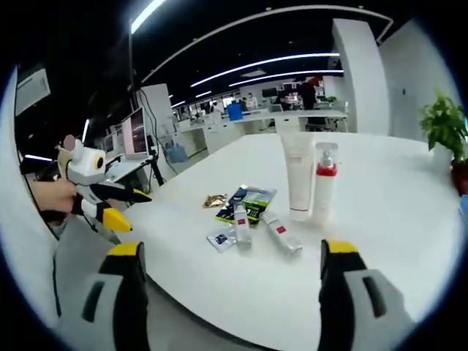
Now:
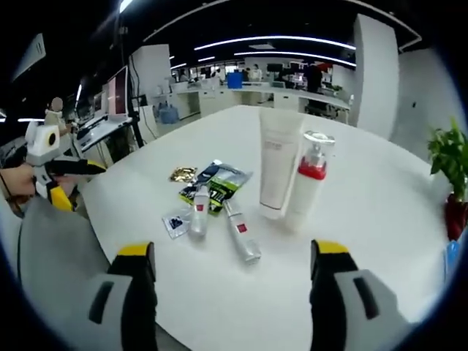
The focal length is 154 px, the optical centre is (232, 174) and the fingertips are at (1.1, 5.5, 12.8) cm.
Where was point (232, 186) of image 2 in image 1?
[262, 203]
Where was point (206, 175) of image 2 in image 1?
[237, 198]
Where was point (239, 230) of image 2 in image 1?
[279, 231]
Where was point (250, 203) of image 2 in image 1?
[281, 212]
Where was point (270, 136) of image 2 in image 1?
[291, 152]
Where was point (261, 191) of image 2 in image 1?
[290, 198]
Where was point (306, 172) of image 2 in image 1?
[322, 173]
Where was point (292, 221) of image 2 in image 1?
[319, 218]
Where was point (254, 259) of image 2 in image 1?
[297, 250]
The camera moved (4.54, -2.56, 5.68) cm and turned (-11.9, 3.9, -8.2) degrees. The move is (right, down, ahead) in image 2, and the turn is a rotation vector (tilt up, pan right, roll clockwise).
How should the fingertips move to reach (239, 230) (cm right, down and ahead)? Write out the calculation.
Same point in image 1: (279, 231)
Lens distortion: too large to triangulate
Depth by eye ≈ 21.7 cm
Right of the camera ≈ 1.1 cm
Down from the camera ≈ 8.2 cm
From the fingertips = (right, down, depth) - fingertips = (1.1, 8.2, 21.7) - (1.1, 5.5, 12.8) = (0.0, 2.7, 8.9) cm
If I closed now, would that point be between the fingertips? no
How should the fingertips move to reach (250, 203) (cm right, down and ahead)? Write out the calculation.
Same point in image 1: (281, 212)
Lens distortion: too large to triangulate
Depth by eye ≈ 29.9 cm
Right of the camera = (x - centre x) · depth / focal length = (250 - 232) · 29.9 / 154 = 3.5 cm
Down from the camera = (y - centre y) · depth / focal length = (203 - 174) · 29.9 / 154 = 5.6 cm
From the fingertips = (right, down, depth) - fingertips = (3.5, 5.6, 29.9) - (1.1, 5.5, 12.8) = (2.4, 0.1, 17.1) cm
If I closed now, would that point be between the fingertips? no
